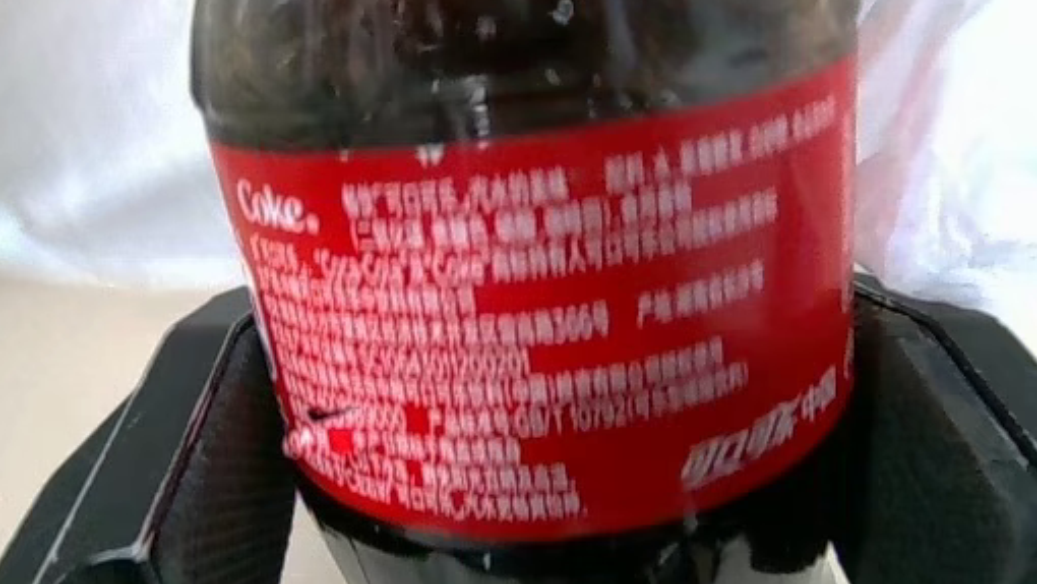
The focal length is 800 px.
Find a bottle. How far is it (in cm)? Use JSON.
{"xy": [499, 226], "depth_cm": 5.4}
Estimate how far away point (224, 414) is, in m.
0.067
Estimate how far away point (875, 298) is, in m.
0.074
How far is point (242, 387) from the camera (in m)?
0.070
